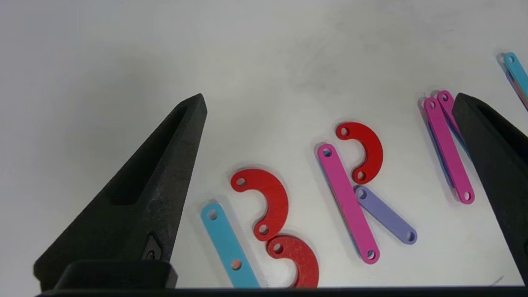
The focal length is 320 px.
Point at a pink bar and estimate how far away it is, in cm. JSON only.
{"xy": [354, 217], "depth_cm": 32.6}
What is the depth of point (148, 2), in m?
0.332
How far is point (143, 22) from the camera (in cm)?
32.6
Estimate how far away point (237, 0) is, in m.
0.357
